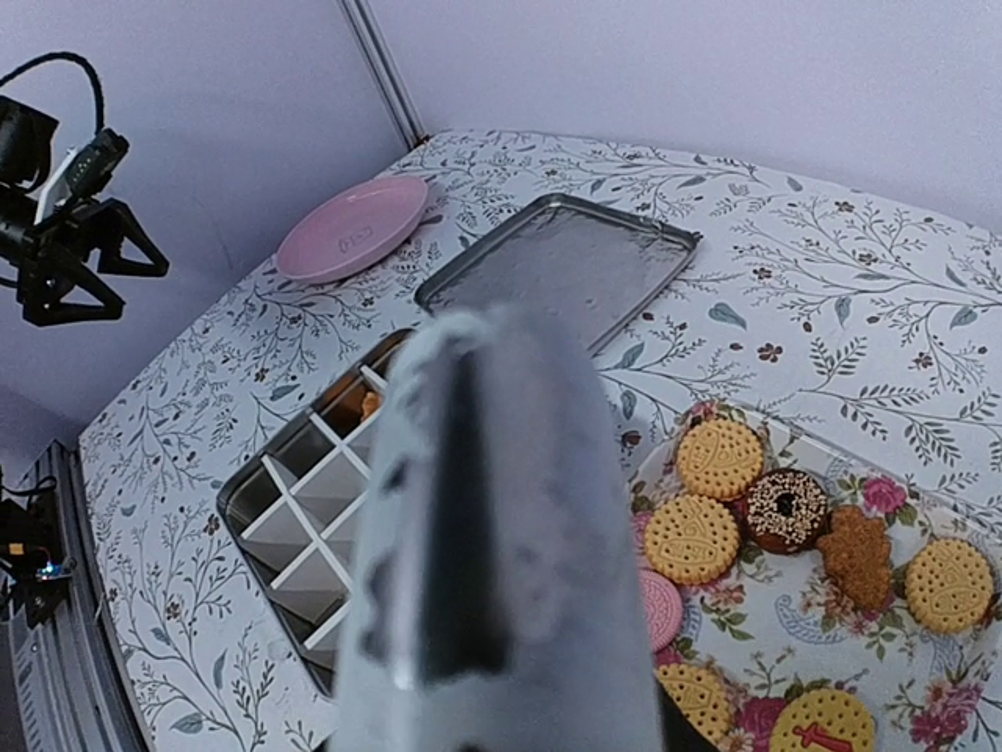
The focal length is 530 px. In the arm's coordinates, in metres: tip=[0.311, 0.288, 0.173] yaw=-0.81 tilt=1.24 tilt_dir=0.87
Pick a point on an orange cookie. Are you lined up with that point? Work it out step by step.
Orange cookie: at (722, 455)
Going straight down, the gripper lands at: (619, 727)
Gap right in the image ≈ 0.075 m
Gap up in the image ≈ 0.126 m
Image right, in the arm's axes = (cos(yaw), sin(yaw)) = (cos(-0.81), sin(-0.81)) = (0.689, -0.724)
Image up, in the arm's axes = (-sin(yaw), cos(yaw)) = (0.724, 0.689)
Move = gap right × image right + gap up × image up = 0.075 × (0.689, -0.724) + 0.126 × (0.724, 0.689) = (0.143, 0.033) m
Target = tip + move = (0.311, 0.288) + (0.143, 0.033) = (0.454, 0.321) m
Length of the move = √(0.143² + 0.033²) = 0.147 m
Lined up (within 0.02 m)? 0.147 ≥ 0.02, so no
